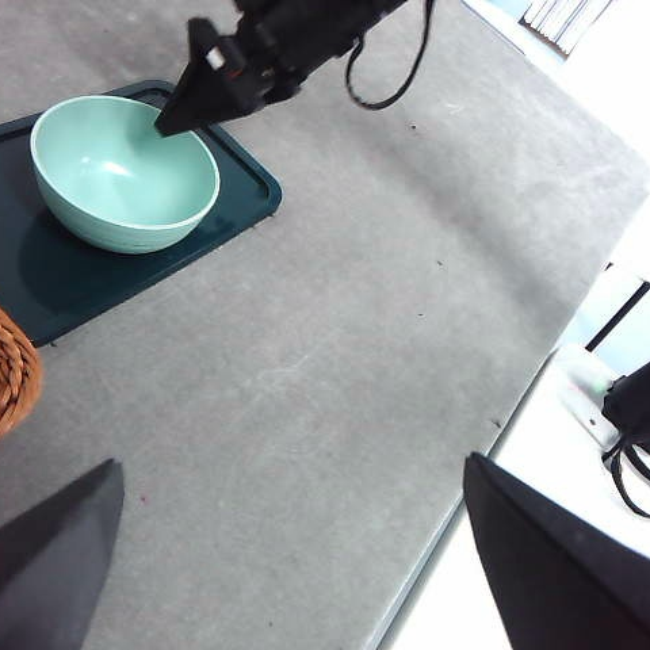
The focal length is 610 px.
The left/right gap between the gripper fingers and the bowl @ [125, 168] measures 5 inches to the left.
Along the tool axis, the bowl sits beyond the tool tip by 15 inches.
